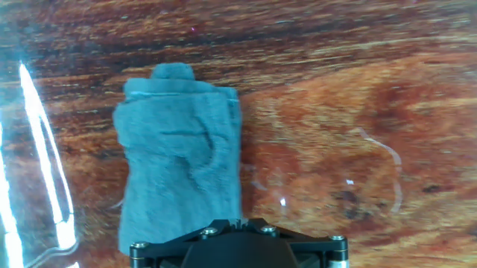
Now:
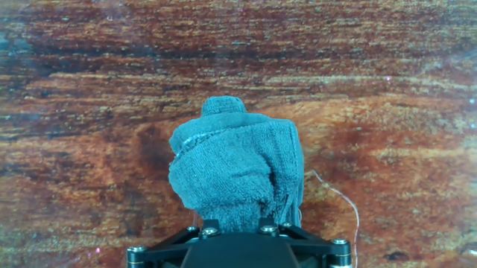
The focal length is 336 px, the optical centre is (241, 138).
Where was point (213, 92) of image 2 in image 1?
[265, 70]
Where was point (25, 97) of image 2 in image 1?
[106, 93]
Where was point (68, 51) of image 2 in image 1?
[134, 47]
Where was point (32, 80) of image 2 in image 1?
[108, 77]
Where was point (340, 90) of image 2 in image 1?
[378, 55]
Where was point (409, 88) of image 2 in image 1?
[439, 46]
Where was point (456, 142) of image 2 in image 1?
out of view
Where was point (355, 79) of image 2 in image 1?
[390, 43]
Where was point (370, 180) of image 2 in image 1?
[407, 130]
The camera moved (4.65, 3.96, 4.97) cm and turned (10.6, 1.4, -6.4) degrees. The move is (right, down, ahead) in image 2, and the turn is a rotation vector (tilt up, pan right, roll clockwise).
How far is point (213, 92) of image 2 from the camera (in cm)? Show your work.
In image 1: (265, 70)
Lens distortion: small
With the camera's turn undone = (265, 70) rotated by (-10.6, -1.4, 6.4) degrees = (260, 136)
Disparity in x = 260 - 213 = 47 px
Pixels from centre = 260 - 241 = 19 px
Depth = (focal length * move right - pixels from centre * move ahead) / disparity = (336 * 4.65 - 19 * 4.97) / 47 = (1562.4 - 94.43) / 47 = 1467.97 / 47 = 31.2 cm
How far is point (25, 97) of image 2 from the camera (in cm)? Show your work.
In image 1: (106, 93)
Lens distortion: small
With the camera's turn undone = (106, 93) rotated by (-10.6, -1.4, 6.4) degrees = (100, 140)
Disparity in x = 100 - 25 = 75 px
Pixels from centre = 100 - 241 = -141 px
Depth = (focal length * move right - pixels from centre * move ahead) / disparity = (336 * 4.65 - (-141) * 4.97) / 75 = (1562.4 - (-700.77)) / 75 = 2263.17 / 75 = 30.2 cm
